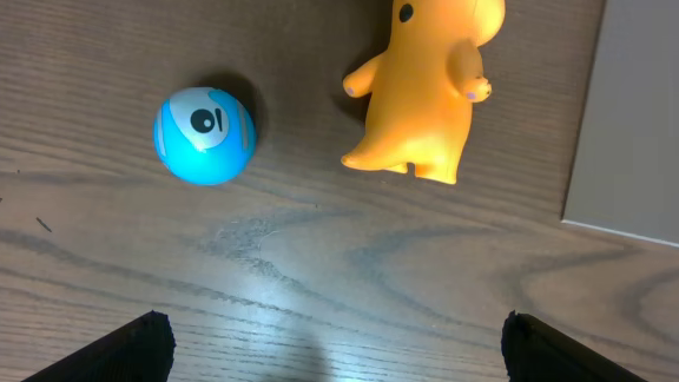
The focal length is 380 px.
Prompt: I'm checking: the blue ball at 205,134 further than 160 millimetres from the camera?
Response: yep

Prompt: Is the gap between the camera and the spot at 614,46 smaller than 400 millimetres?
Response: yep

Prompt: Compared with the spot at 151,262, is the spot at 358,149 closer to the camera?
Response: yep

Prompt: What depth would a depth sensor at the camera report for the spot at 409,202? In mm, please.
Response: 276 millimetres

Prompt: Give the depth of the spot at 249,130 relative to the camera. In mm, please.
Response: 230 millimetres

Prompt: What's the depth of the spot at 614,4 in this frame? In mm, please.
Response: 277 millimetres

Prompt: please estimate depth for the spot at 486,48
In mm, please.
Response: 274 millimetres

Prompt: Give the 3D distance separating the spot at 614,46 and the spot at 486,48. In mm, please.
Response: 95 millimetres

